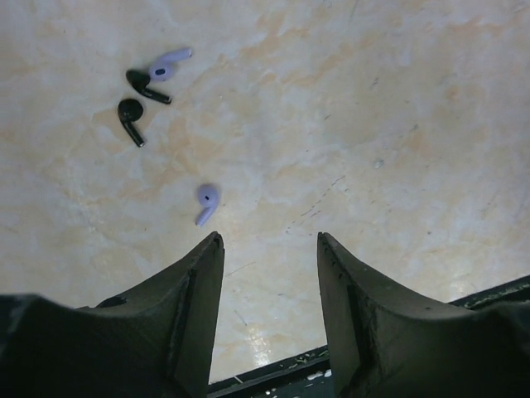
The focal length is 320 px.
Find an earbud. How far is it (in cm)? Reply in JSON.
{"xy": [162, 70], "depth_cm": 21.2}
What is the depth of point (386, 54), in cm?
25.2
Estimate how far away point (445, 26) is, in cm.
25.6
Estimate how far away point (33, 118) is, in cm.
21.4
